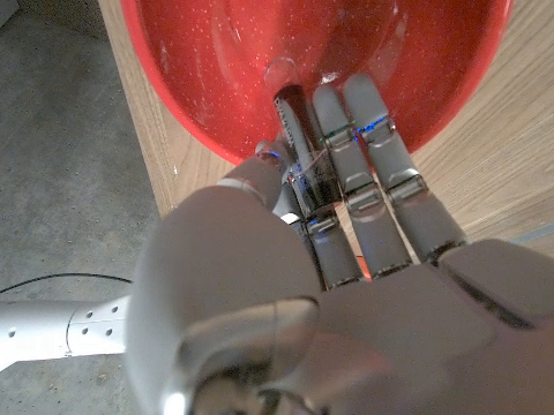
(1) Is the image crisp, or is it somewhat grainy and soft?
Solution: Somewhat grainy and soft
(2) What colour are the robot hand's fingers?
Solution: Grey
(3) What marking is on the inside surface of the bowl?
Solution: Small pale speckles
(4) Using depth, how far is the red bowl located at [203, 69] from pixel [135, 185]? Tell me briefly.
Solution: I get 89.0 centimeters.
